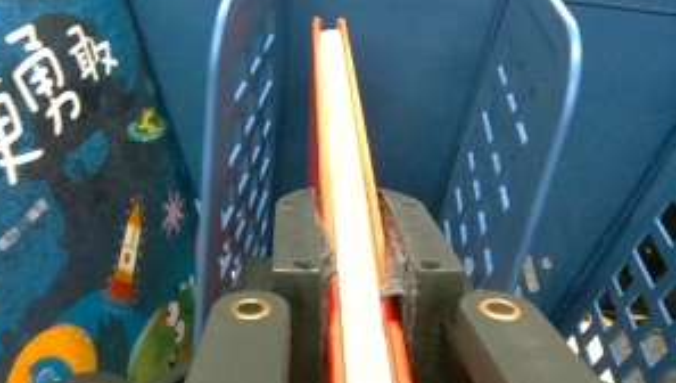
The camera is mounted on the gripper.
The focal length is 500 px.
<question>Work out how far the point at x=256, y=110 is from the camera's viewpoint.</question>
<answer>Approx. 16.9 cm</answer>
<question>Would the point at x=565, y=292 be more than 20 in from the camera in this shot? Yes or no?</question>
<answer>No</answer>
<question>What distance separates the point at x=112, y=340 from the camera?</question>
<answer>Approx. 19.0 cm</answer>
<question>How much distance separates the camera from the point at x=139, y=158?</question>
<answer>Approx. 20.4 cm</answer>
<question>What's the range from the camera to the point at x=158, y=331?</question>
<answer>Approx. 22.4 cm</answer>
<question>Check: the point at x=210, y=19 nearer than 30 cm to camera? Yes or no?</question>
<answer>Yes</answer>
